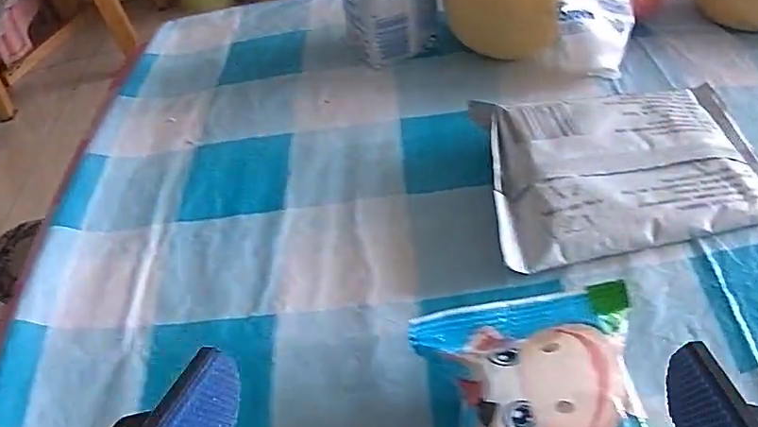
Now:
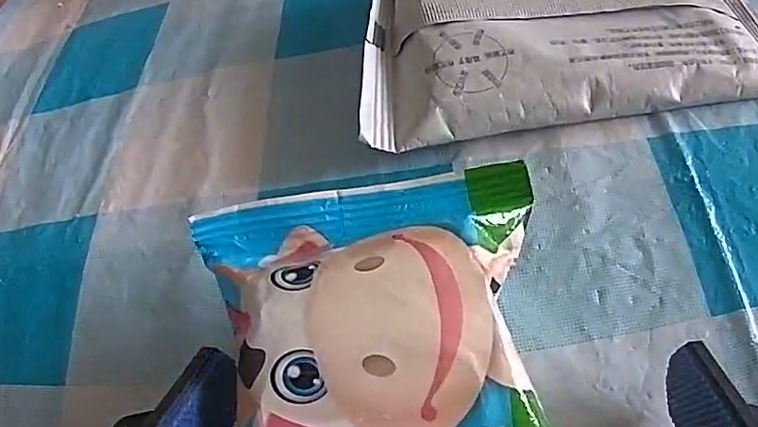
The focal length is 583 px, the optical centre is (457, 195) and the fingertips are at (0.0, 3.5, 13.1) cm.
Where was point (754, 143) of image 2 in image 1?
out of view
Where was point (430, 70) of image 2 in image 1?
[547, 214]
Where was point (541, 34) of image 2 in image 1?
[617, 186]
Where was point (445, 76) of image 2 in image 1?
[558, 219]
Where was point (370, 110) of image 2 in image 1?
[507, 243]
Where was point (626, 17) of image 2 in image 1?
[671, 170]
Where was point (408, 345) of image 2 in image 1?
[580, 394]
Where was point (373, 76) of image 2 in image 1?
[504, 216]
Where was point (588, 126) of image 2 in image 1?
[649, 251]
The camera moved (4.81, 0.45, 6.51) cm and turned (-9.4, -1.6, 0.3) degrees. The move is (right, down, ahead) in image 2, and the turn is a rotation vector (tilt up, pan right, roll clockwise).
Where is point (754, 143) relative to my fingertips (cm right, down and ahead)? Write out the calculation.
In image 1: out of view, so can't triangulate
Depth ≈ 15.7 cm
Right of the camera ≈ 8.9 cm
Down from the camera ≈ -1.5 cm
Offset = (right, down, depth) − fingertips = (8.9, -1.5, 15.7) − (0.0, 3.5, 13.1) = (8.9, -5.0, 2.6) cm
Between the fingers? no
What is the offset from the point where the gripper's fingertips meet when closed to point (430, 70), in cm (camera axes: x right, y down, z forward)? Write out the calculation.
In image 1: (547, 214)
Lens distortion: small
Corrected for the turn = (547, 214) rotated by (9.4, 1.6, -0.3) degrees = (564, 117)
Shift in x = 564 − 430 = 134 px
Pixels from centre = 564 − 457 = 107 px
Depth = (focal length × move right − pixels from centre × move ahead) ÷ shift = (583 × 4.81 − 107 × 6.51) ÷ 134 = (2804.23 − 696.57) ÷ 134 = 2107.66 ÷ 134 = 15.7 cm
Right of the camera = (x − centre x) × depth ÷ focal length = (430 − 457) × 15.7 ÷ 583 = -0.7 cm
Down from the camera = (y − centre y) × depth ÷ focal length = (70 − 195) × 15.7 ÷ 583 = -3.4 cm
Offset = (right, down, depth) − fingertips = (-0.7, -3.4, 15.7) − (0.0, 3.5, 13.1) = (-0.7, -6.9, 2.6) cm
Between the fingers? no
